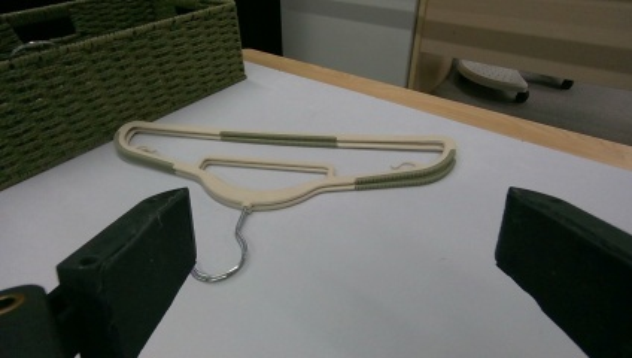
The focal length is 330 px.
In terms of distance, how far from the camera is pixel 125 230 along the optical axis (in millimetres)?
68

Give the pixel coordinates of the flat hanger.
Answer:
(283, 163)

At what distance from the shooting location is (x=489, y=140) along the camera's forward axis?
1.271ft

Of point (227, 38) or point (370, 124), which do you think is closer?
point (370, 124)

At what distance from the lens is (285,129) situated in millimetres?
427

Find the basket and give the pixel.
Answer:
(112, 67)

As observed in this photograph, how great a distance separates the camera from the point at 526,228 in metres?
0.082

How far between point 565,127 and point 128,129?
1744 mm

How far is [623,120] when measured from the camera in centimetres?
149.2

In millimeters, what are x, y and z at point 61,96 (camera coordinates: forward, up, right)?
(362, 93, -286)

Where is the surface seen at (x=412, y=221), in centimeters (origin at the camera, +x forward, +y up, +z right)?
(29.6, -3.9, 8.8)

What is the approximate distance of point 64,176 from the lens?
367mm

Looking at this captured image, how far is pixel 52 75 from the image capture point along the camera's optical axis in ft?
1.147

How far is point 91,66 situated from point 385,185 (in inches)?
14.19

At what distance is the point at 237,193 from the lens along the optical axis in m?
0.328

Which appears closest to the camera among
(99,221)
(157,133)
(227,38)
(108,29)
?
(99,221)

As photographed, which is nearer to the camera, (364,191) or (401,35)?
(364,191)

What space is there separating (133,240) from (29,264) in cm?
30.1

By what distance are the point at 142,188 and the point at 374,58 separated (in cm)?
143.5
